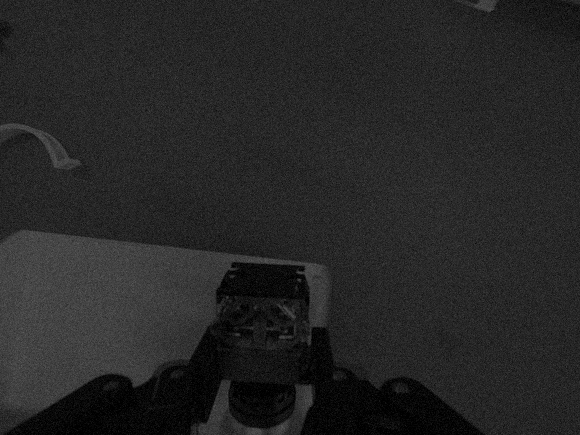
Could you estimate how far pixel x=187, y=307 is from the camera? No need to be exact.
The depth is 280 millimeters.

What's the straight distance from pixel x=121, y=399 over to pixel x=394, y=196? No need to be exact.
Close to 412 millimeters.

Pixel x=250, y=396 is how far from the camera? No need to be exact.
It's roughly 139 millimeters from the lens.

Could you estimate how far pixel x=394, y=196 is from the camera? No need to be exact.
It's 462 millimeters away.

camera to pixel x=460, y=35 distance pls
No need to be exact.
About 459 millimeters.

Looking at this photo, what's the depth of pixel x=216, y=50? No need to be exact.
That's 503 millimeters.

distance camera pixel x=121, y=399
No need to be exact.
About 105 millimeters from the camera.

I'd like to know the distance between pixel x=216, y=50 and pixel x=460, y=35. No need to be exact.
Around 335 millimeters, point to point.

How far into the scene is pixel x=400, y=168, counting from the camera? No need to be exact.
463 millimeters.

